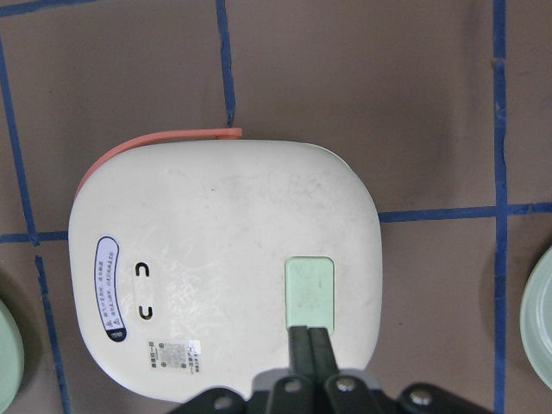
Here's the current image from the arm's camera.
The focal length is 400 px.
Q: how far apart the button near column 310, row 292 and the surface at column 488, row 134
No need to be exact.
A: About 25 cm
Q: For the log: distance between the surface at column 52, row 111 and the surface at column 161, row 127? No need to be exact.
A: About 12 cm
Q: Report the depth value at the surface at column 52, row 111. No need to be exact.
A: About 42 cm
